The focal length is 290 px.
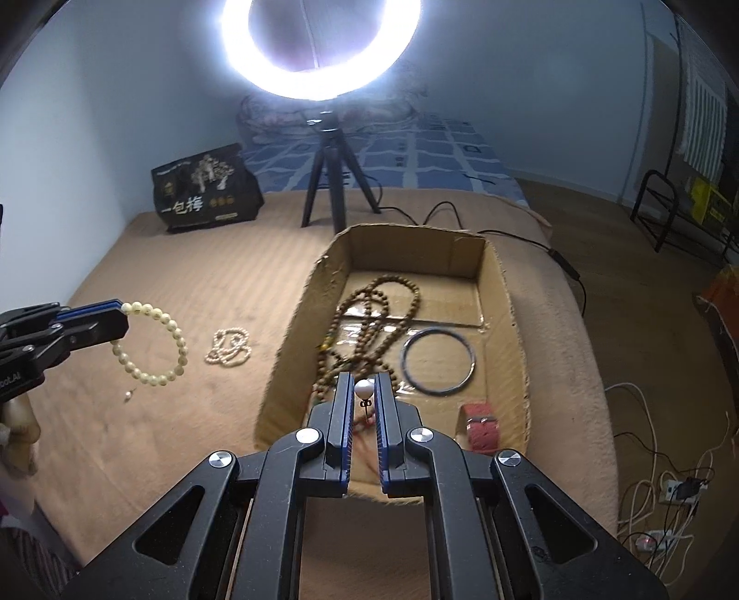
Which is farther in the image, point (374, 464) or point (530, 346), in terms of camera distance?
point (530, 346)

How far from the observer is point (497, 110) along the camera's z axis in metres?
1.121

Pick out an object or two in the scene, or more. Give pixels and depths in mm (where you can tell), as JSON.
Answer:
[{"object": "pale bead bracelet", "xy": [156, 341]}, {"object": "cardboard box", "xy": [503, 295], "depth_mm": 234}, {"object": "pearl earring", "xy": [363, 389], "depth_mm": 125}, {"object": "tan bedcover", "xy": [161, 276], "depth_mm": 400}]

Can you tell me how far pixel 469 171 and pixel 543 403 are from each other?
597 millimetres

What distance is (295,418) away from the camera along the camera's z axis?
0.210 m

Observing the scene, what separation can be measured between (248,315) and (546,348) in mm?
341

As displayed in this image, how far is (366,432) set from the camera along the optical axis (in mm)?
210

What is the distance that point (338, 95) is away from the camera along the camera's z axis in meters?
0.273

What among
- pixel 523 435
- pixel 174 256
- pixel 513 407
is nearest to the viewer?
pixel 523 435

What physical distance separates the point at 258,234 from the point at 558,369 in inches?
18.72

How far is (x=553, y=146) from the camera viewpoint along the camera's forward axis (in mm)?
1160

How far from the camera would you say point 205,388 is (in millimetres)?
253

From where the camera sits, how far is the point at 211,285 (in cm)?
36.9

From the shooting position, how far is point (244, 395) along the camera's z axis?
24.6 cm

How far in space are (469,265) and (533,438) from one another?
0.202 meters

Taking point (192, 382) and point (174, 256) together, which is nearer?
point (192, 382)

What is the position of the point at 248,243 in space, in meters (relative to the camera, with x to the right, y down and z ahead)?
(-0.191, -0.106, 0.437)

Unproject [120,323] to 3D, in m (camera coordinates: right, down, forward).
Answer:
(-0.141, 0.009, 0.119)
